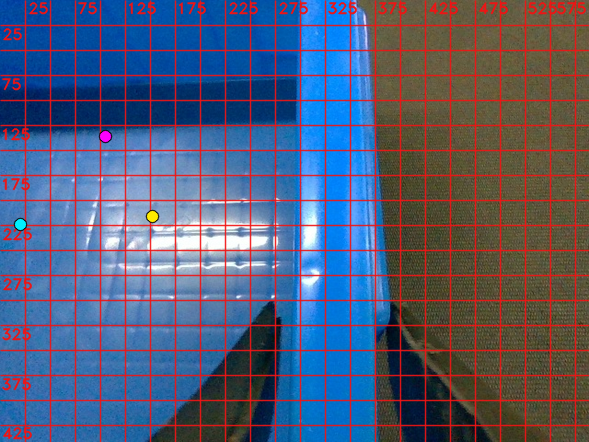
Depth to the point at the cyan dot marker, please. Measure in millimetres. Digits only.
261
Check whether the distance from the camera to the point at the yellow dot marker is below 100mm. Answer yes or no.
No.
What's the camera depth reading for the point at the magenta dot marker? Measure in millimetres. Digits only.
284
